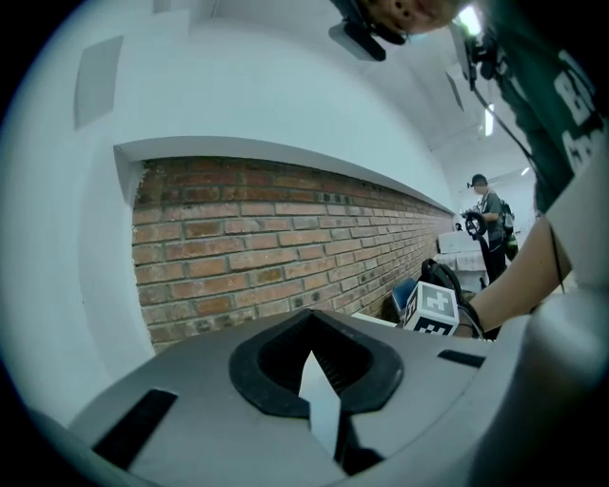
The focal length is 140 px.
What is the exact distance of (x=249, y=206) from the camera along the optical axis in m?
0.46

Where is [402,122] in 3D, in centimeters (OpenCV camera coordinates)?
(118.1, -152.5, 129.0)

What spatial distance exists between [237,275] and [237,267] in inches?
0.93

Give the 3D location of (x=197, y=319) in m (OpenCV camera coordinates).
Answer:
(-0.325, 0.224, 0.331)

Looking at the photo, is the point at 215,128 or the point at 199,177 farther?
the point at 199,177

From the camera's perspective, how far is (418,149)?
1.37 m

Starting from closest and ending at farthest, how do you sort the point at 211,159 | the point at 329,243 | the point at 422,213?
1. the point at 211,159
2. the point at 329,243
3. the point at 422,213

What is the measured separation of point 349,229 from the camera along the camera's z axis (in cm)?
68.5

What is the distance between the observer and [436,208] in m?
1.85

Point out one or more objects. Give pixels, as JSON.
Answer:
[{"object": "person", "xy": [490, 222]}]

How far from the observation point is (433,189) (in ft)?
4.55

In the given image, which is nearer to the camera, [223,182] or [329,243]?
[223,182]

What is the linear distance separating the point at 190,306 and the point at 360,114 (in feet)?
4.09

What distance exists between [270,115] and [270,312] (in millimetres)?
660

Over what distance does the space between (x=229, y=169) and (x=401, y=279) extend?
114.7 cm

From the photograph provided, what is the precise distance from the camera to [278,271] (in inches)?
18.94

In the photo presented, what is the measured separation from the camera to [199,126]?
0.865 ft

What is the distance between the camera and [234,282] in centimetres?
40.5
